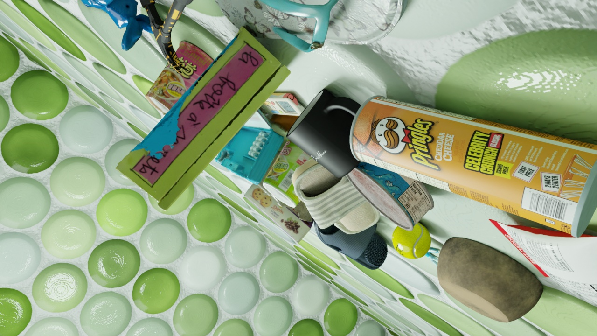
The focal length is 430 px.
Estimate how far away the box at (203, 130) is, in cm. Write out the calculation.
Edge pixels: (267, 49), (141, 188)
Actual size ≈ 23.5 cm
Apparent size = √((267 - 141)² + (188 - 49)²) = 188 px
Distance = focal length · actual size / apparent size = 430 · 23.5 / 188 = 53.8 cm
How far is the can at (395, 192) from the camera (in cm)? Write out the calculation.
Edge pixels: (360, 162), (420, 219)
Actual size ≈ 11.6 cm
Apparent size = √((420 - 360)² + (219 - 162)²) = 83 px
Distance = focal length · actual size / apparent size = 430 · 11.6 / 83 = 60.1 cm
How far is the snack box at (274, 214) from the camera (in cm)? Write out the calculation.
Edge pixels: (249, 188), (304, 236)
Actual size ≈ 15.4 cm
Apparent size = √((304 - 249)² + (236 - 188)²) = 73 px
Distance = focal length · actual size / apparent size = 430 · 15.4 / 73 = 90.7 cm
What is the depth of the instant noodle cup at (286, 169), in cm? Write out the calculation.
Edge pixels: (304, 152), (276, 199)
Actual size ≈ 9.5 cm
Apparent size = √((304 - 276)² + (199 - 152)²) = 55 px
Distance = focal length · actual size / apparent size = 430 · 9.5 / 55 = 74.3 cm
